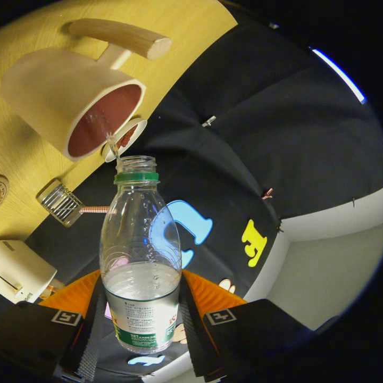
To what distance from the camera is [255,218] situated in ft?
4.111

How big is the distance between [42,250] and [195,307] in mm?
627

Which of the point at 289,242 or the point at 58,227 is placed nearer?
the point at 58,227

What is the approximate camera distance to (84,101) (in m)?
0.073

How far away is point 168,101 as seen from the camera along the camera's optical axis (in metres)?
0.933

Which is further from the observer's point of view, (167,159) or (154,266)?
(167,159)

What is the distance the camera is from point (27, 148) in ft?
0.525

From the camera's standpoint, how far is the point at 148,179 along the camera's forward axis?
11.1 centimetres

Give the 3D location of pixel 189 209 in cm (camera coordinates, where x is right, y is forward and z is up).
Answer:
(-1.0, 85.7, -10.3)

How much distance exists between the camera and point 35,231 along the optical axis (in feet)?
1.344

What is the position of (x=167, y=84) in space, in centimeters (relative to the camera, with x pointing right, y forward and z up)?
(-5.0, 47.6, 41.1)

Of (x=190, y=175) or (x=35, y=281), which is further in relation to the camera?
(x=190, y=175)

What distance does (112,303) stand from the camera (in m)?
0.091

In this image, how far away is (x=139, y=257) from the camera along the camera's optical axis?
9.6cm

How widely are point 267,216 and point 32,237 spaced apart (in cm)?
156.8

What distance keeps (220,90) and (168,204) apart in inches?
30.53

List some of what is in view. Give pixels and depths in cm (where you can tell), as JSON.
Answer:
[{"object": "cup", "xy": [72, 101]}, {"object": "cream toaster-like appliance", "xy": [15, 270], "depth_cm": 15.7}, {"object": "small white dish", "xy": [127, 138]}, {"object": "small ribbed glass", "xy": [59, 203]}, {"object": "bottle", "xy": [140, 250], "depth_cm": 9.8}]

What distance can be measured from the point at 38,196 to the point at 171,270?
0.377 m
